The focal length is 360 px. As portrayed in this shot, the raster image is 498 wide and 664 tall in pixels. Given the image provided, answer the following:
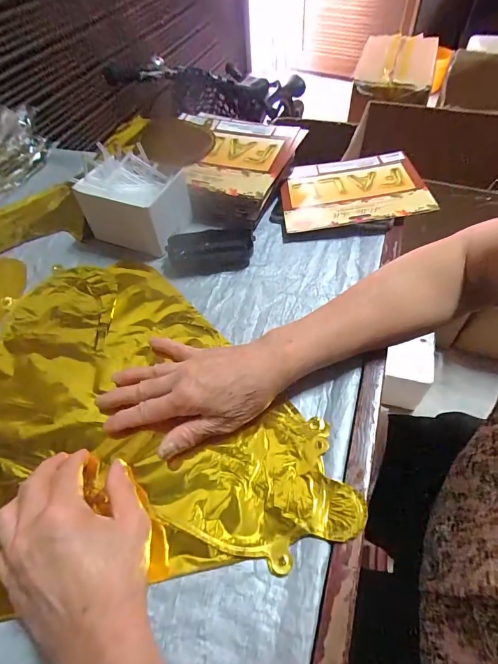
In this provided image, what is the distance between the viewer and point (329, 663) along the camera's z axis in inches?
8.97

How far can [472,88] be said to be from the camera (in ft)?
4.379

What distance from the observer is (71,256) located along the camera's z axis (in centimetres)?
50.3

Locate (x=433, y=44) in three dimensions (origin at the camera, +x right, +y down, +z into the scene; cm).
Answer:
(74.1, -115.3, 146.0)

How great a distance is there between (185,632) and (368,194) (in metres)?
0.521

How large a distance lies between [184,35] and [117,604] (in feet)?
6.266

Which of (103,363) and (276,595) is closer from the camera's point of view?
(276,595)

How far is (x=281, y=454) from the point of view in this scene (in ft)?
1.054

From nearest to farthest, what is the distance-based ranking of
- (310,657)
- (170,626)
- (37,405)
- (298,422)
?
(310,657)
(170,626)
(298,422)
(37,405)

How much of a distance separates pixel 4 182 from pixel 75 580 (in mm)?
638

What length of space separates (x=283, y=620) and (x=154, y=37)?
1918mm

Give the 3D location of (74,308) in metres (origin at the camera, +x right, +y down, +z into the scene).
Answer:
(-0.213, -0.029, 0.444)

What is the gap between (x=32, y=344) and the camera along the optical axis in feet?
1.375

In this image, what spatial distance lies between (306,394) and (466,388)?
37.84 inches

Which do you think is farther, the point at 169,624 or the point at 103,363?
the point at 103,363

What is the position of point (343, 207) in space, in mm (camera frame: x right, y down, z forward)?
(129, -169, 497)

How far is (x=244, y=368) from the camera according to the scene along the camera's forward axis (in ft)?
1.053

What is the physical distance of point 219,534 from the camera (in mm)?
291

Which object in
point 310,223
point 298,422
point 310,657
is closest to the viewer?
point 310,657

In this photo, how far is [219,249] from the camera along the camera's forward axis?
48.2 cm

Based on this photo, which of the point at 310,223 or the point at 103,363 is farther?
the point at 310,223

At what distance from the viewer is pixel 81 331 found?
1.385 ft

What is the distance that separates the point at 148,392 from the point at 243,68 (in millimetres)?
2365
